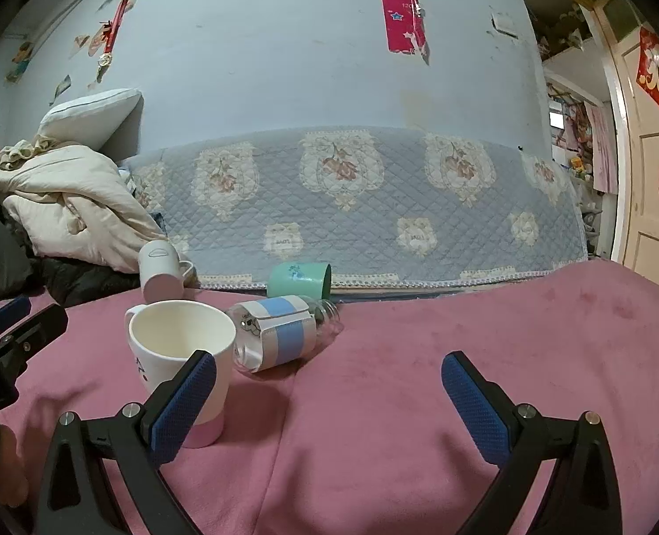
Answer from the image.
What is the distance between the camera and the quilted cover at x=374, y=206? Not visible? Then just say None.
0.579 metres.

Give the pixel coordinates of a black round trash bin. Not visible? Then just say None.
None

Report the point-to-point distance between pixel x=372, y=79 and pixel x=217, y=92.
0.454 metres.

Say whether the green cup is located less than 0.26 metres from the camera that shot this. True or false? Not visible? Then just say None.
False.

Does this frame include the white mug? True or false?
True.

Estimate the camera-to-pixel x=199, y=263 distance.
0.582 metres.

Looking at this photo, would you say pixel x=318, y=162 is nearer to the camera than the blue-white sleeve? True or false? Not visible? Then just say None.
False.

